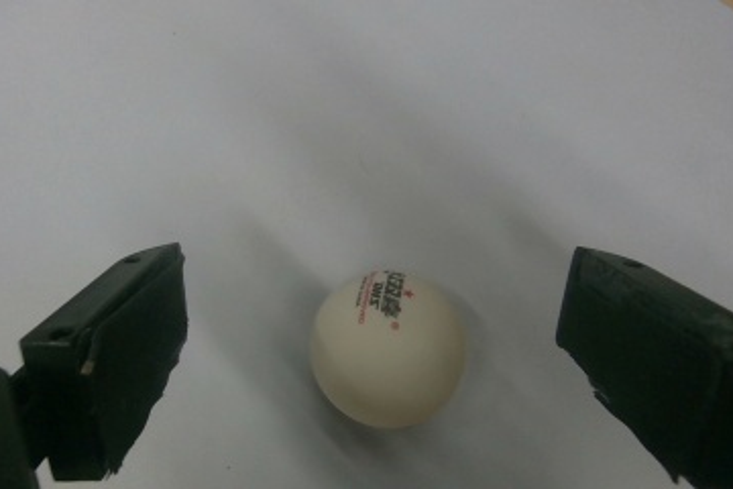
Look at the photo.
> The table tennis ball — how wide is it in reality? Use centimetres. Round it. Spell it out.
four centimetres
